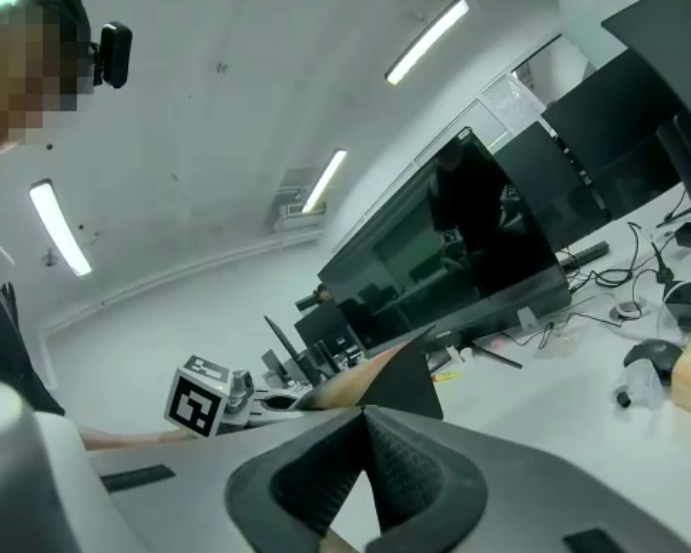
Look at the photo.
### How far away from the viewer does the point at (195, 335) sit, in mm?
2812 millimeters

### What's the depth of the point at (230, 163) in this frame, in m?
2.657 meters

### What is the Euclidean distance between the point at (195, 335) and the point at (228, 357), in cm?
59.0 centimeters

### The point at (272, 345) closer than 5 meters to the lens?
yes

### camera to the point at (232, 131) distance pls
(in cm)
229.5 centimeters

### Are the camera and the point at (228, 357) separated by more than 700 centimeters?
no

